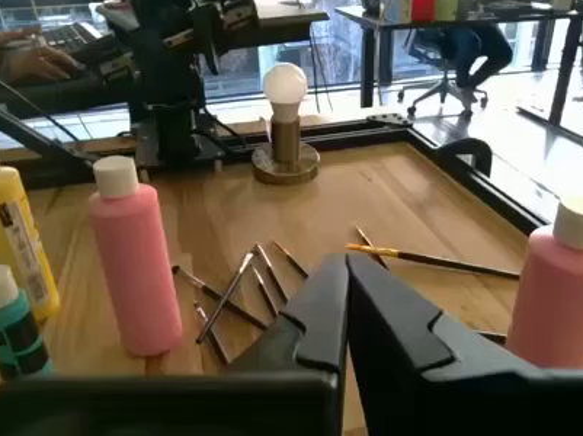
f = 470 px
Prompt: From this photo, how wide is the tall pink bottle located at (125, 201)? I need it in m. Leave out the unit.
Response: 0.046

